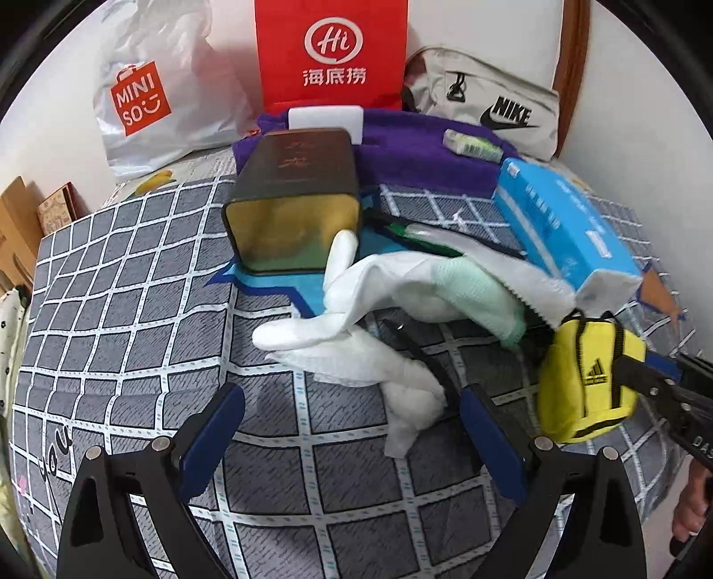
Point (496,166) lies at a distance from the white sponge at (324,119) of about 18.8 centimetres.
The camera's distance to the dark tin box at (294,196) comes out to 13.4 centimetres.
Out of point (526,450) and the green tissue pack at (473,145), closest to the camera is point (526,450).
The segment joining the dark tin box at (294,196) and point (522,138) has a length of 49.0 centimetres.
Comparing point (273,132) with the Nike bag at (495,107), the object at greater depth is the Nike bag at (495,107).
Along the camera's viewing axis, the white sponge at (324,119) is 24.0 centimetres out.
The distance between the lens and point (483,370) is 13.9 centimetres.
